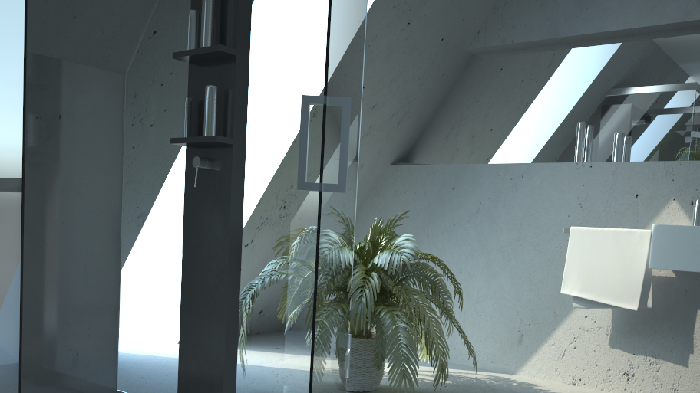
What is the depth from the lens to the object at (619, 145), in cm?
363.4
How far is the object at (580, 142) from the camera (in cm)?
375.7
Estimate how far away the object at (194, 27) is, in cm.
235.2
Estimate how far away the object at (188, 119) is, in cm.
238.7
